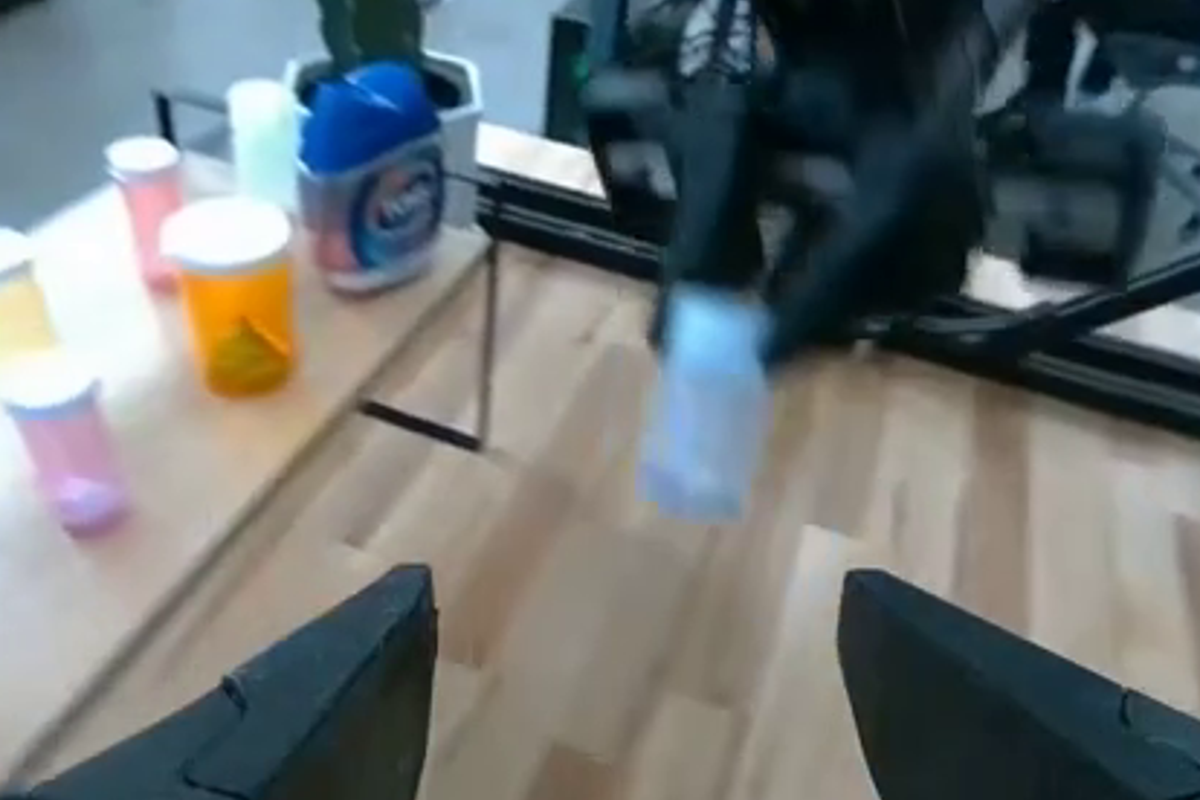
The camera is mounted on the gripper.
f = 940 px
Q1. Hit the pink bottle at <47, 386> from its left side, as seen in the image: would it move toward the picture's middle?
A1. Yes

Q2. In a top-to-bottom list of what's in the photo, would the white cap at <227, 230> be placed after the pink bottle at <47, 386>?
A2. No

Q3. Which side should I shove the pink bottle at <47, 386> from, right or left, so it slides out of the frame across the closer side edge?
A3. Right

